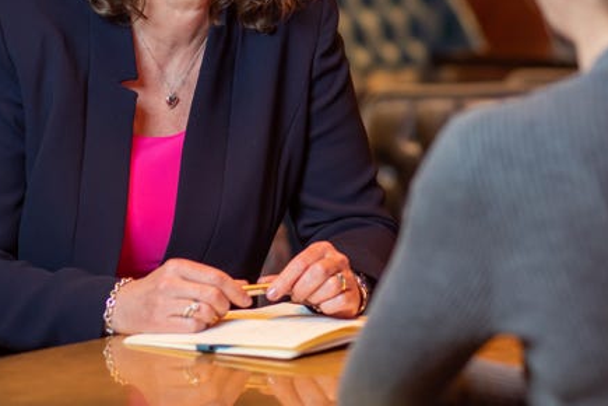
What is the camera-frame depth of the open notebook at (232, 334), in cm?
187.7
